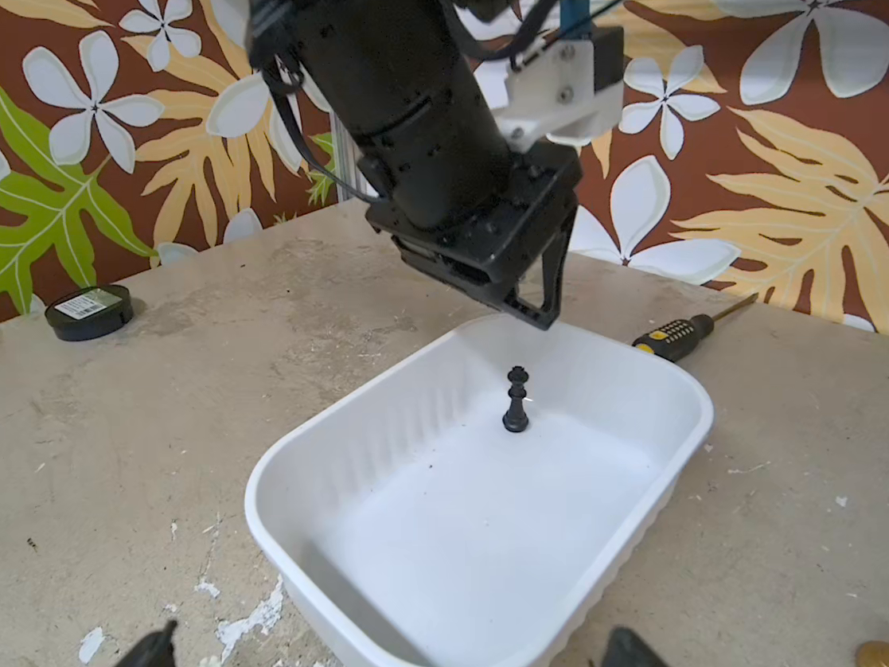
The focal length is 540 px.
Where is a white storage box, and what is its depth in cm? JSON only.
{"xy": [448, 536], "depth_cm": 31.2}
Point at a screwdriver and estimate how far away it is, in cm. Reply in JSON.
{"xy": [676, 337], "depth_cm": 42.3}
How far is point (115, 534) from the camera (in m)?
0.34
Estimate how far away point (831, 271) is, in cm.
49.6
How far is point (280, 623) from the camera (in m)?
0.28
